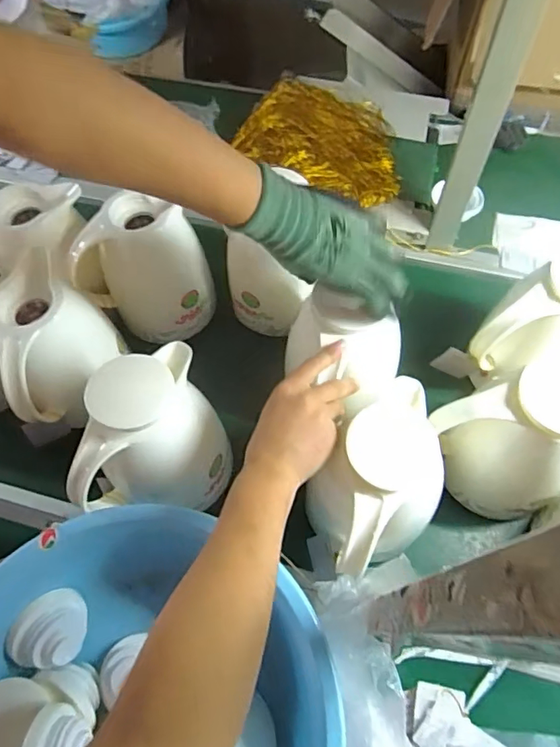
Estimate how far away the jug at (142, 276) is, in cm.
67.1
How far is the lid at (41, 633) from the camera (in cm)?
52.3
